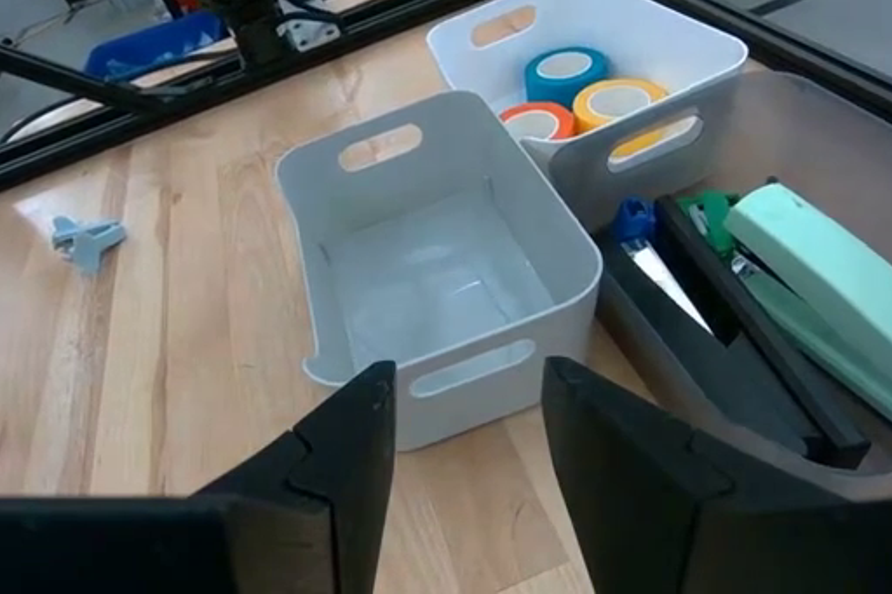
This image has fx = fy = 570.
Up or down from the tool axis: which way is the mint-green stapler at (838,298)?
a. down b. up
a. down
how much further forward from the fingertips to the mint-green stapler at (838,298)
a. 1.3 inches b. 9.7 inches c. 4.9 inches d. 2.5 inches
c. 4.9 inches
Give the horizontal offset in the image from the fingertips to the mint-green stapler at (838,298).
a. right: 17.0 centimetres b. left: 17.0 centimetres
a. right: 17.0 centimetres
